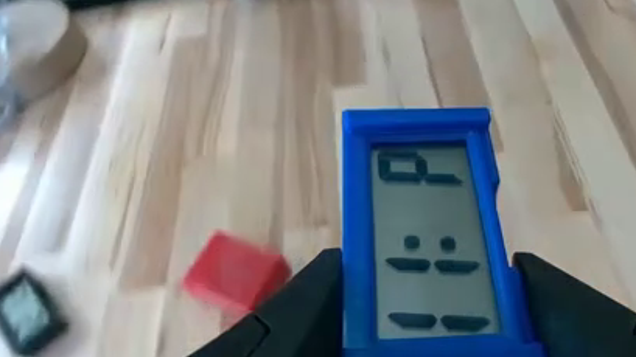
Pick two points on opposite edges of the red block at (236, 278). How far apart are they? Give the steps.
Real size ≈ 4.5 cm
Opposite edges: (225, 308), (249, 244)
Apparent size = sqrt((249 - 225)^2 + (308 - 244)^2) = 68 px
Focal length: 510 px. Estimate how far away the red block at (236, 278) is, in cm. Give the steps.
Distance = focal length * real size / apparent size = 510 * 4.5 / 68 = 33.8 cm
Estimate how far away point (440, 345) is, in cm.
8.6
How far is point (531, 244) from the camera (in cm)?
34.6
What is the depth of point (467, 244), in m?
0.100
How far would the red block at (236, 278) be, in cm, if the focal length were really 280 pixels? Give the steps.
Distance = focal length * real size / apparent size = 280 * 4.5 / 68 = 18.5 cm
